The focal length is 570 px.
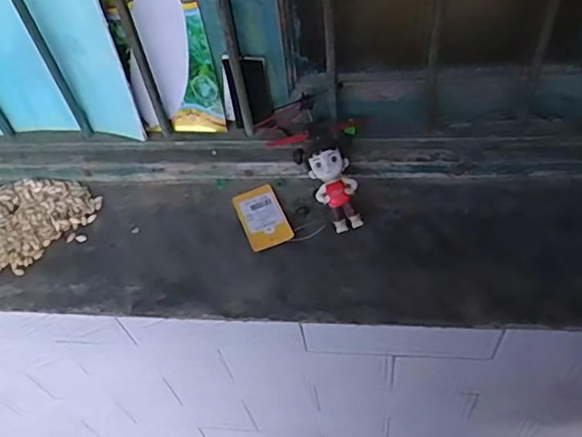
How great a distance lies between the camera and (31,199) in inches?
26.55

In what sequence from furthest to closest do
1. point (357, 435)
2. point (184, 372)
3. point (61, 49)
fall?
point (357, 435)
point (184, 372)
point (61, 49)

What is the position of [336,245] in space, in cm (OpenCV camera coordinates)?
(4.8, 2.9, 59.4)

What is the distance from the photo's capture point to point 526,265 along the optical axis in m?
0.555

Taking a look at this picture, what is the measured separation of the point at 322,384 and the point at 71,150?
1.356 feet

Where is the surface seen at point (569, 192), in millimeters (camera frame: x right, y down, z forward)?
(289, -27, 589)

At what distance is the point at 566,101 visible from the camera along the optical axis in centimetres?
58.5

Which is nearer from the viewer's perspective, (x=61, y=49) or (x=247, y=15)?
(x=247, y=15)

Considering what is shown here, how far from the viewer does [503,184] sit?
60.4 cm

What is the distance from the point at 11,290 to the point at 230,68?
33.3 centimetres

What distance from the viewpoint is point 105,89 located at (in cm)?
62.6

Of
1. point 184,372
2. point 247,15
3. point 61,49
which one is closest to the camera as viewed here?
point 247,15

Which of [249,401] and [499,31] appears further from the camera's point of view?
[249,401]

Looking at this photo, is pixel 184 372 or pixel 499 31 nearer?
pixel 499 31

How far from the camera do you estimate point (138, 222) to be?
641 mm

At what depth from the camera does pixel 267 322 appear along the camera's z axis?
1.833ft

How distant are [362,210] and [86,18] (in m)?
0.343

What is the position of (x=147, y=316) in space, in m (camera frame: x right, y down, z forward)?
(-0.147, 0.100, 0.578)

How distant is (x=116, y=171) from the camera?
66.6 centimetres

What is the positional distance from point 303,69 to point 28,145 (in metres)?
0.351

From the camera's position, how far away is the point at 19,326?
2.007ft

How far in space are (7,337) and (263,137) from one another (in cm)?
36.9

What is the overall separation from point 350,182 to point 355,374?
0.223 meters
